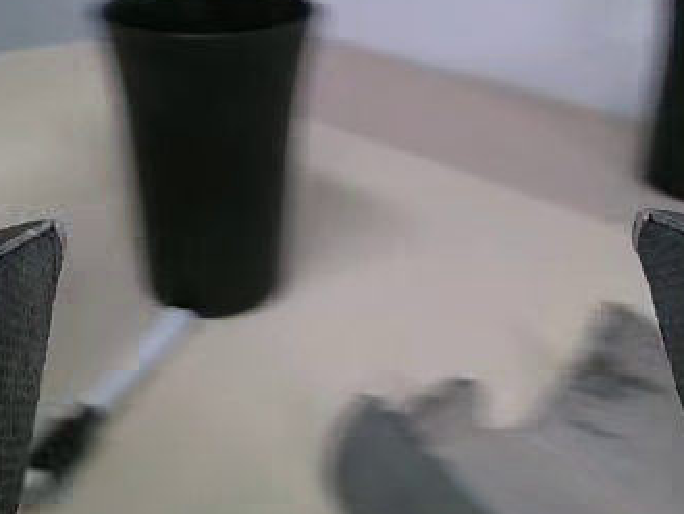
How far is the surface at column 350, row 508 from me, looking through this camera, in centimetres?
23.3 cm
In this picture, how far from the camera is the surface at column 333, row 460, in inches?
9.2 in
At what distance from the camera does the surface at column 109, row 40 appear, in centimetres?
27.2 cm
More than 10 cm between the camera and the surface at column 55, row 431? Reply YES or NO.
YES
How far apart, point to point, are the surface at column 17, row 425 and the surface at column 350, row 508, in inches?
6.4 in
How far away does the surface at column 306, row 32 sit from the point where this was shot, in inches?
11.4 in
